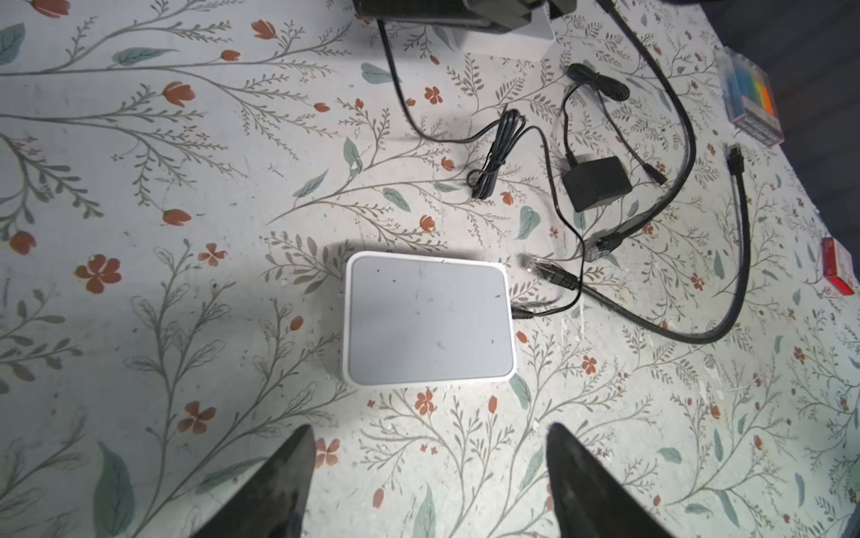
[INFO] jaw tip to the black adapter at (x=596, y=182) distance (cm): 25
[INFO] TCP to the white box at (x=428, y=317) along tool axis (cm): 8
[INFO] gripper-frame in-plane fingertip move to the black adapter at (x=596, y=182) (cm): right by 14, up by 3
